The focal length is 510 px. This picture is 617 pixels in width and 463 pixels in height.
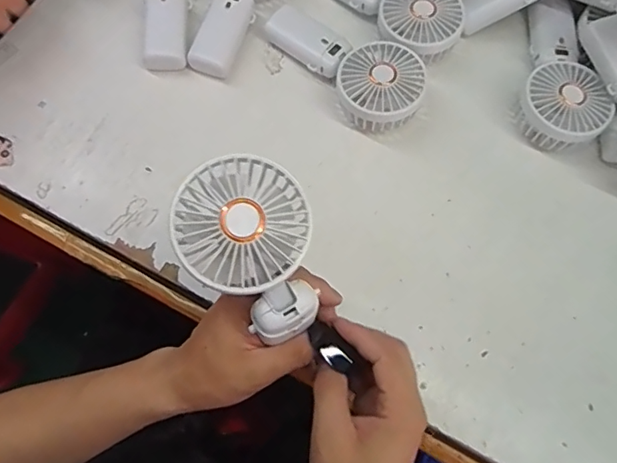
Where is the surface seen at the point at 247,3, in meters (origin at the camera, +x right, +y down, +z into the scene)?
(-0.065, -0.242, 0.541)

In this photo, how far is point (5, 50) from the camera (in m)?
0.545

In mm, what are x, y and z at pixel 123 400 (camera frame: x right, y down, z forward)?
(-135, 123, 371)

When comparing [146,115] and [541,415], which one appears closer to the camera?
[541,415]

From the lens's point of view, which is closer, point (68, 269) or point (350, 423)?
point (350, 423)

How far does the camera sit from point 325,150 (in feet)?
1.712

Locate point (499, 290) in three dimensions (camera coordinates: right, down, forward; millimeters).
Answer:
(179, 55, 475)

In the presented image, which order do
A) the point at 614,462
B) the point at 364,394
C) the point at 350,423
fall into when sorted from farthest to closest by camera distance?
the point at 614,462, the point at 364,394, the point at 350,423

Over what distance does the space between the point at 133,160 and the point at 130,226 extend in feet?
0.234

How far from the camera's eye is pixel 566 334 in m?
0.462

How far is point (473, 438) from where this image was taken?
43.7cm

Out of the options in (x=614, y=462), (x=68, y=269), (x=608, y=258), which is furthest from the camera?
(x=68, y=269)

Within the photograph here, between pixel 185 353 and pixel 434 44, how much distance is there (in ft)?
1.241

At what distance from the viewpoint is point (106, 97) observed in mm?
532

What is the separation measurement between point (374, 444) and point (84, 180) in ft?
1.211

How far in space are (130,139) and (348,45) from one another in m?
0.243

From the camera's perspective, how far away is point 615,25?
49.3 centimetres

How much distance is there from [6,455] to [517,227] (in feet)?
1.542

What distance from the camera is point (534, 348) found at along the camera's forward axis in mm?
459

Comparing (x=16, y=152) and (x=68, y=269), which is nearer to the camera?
(x=16, y=152)

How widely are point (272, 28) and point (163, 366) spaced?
35.7cm

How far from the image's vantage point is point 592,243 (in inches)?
19.46

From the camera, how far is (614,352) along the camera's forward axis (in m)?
0.459
